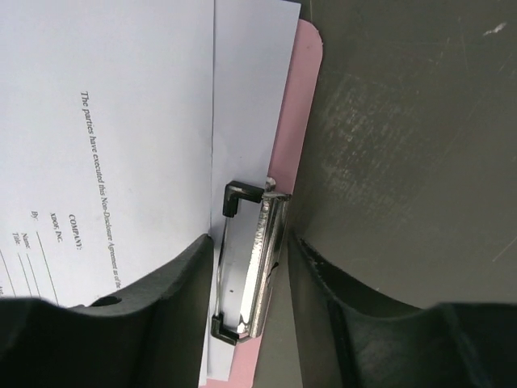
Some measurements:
The vector from the clip at (273, 202) to the pink clipboard at (308, 48) has a length of 2.4 inches.
Side to side, the width of the clip is about 1.1 inches.
Of the clip and the white paper at (255, 31), the one in front from the camera's view is the white paper.
Relative to the camera, the pink clipboard sits at a depth of 4.4 inches.
